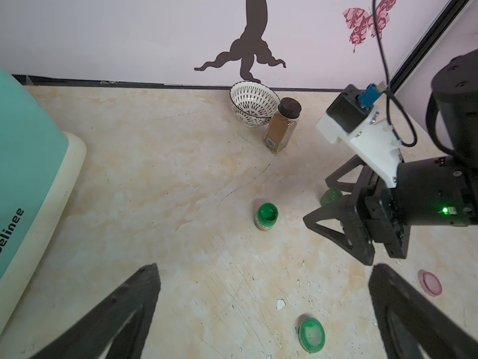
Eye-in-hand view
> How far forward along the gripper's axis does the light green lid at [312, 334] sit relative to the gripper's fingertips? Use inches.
3.7 inches
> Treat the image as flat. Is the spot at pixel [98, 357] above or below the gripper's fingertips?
below
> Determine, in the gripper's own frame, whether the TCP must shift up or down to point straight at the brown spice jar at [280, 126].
down
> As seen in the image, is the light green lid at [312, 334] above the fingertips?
no
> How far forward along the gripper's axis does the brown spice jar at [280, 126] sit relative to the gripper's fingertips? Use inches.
13.3 inches
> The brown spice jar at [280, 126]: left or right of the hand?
right
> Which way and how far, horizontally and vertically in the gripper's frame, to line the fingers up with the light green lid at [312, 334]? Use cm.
right: 6.4 centimetres; down: 23.6 centimetres
